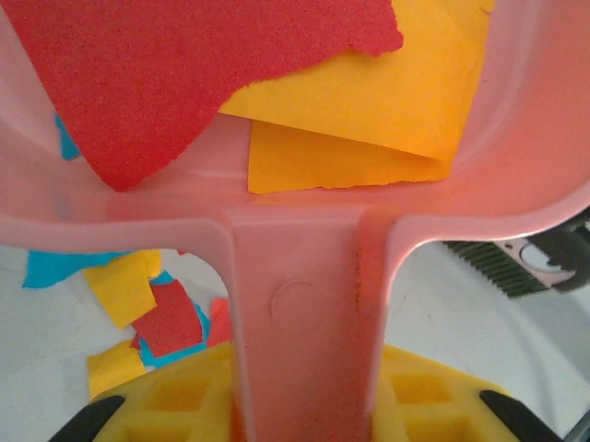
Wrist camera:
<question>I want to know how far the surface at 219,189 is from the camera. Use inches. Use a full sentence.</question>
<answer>In camera coordinates, the surface at 219,189 has a depth of 3.1 in.</answer>
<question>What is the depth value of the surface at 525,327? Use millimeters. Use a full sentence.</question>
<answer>The surface at 525,327 sits 427 mm from the camera.</answer>
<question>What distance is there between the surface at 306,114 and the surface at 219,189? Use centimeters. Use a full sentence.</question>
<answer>The Euclidean distance from the surface at 306,114 to the surface at 219,189 measures 2.5 cm.</answer>
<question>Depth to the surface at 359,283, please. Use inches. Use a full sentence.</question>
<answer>The estimated depth of the surface at 359,283 from the camera is 2.5 in.</answer>
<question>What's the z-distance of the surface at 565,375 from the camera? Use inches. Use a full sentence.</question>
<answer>Measured from the camera, the surface at 565,375 is 16.8 in away.</answer>
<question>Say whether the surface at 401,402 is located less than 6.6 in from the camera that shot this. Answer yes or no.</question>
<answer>yes</answer>
